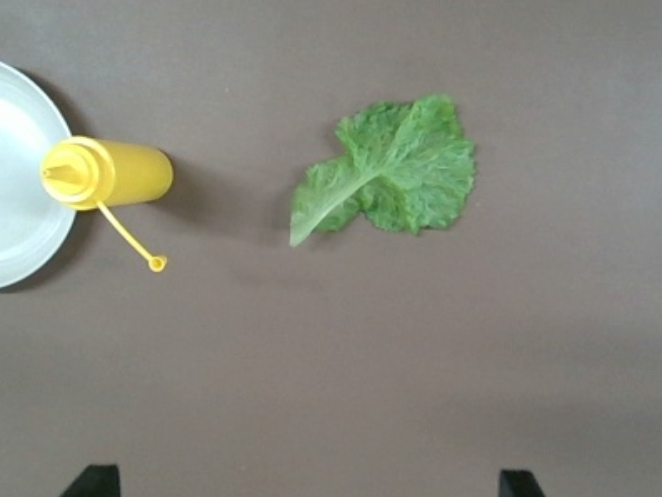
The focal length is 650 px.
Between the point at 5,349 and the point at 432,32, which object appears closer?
the point at 432,32

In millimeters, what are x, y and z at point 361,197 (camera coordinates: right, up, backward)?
(26, 43, -546)

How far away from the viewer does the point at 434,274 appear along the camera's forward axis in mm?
561

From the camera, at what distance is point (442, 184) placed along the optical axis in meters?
0.539

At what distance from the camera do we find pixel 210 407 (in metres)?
0.587

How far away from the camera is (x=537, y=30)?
53.0 cm

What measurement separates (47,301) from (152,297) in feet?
0.310

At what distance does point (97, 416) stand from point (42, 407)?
0.051 metres

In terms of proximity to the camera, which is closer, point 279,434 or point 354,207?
point 354,207

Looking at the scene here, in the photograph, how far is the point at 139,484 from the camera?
60.0cm

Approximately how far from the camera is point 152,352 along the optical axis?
0.583 m

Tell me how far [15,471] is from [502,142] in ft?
1.744

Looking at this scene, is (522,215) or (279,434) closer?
(522,215)

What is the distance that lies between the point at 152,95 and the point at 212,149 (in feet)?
0.221

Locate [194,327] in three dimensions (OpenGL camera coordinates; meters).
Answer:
(-0.121, -0.070, -0.578)

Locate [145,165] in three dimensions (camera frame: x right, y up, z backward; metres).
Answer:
(-0.139, 0.062, -0.490)

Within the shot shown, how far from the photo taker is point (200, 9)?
1.778 ft

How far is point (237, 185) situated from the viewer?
560 millimetres

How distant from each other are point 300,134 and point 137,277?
0.191m

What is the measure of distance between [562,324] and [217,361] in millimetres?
308

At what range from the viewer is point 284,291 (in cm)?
57.0
